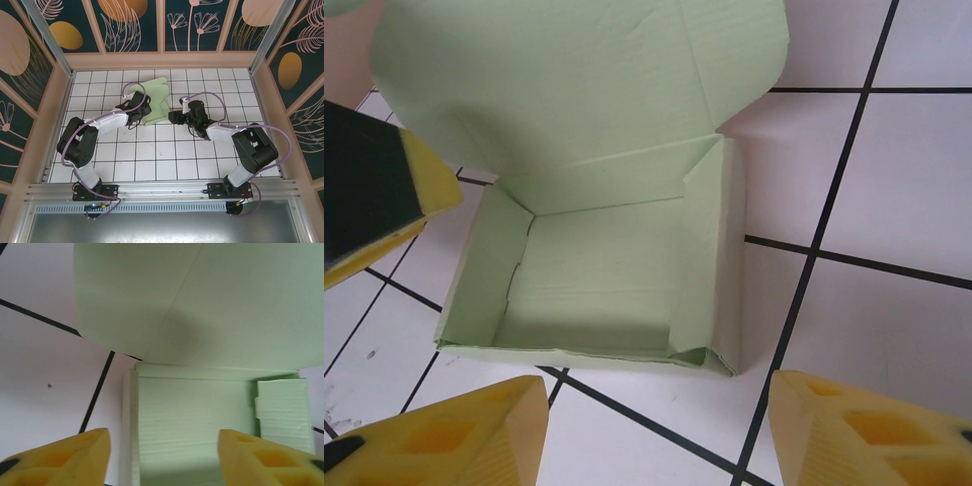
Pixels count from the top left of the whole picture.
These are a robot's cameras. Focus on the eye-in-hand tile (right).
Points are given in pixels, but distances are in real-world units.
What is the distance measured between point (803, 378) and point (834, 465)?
0.073ft

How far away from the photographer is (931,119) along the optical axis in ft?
0.629

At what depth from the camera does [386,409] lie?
0.830ft

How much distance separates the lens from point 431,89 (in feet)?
0.658

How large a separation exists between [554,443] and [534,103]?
0.545ft

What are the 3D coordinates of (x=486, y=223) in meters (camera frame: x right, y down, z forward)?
(-0.099, -0.015, 0.245)

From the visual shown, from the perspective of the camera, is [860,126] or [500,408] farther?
[860,126]

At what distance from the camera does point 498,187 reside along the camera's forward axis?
0.255 meters

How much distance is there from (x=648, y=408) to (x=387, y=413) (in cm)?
18.2

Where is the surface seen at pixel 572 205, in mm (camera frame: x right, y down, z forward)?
(-49, -27, 260)

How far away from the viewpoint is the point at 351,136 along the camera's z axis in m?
0.136

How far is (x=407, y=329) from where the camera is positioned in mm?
280

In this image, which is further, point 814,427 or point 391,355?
point 391,355

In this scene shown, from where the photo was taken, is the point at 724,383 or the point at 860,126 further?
the point at 860,126

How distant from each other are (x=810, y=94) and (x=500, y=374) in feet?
0.791

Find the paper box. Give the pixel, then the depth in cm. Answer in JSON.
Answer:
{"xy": [598, 274], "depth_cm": 23.3}

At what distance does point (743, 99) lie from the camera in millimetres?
163

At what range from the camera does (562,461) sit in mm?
189
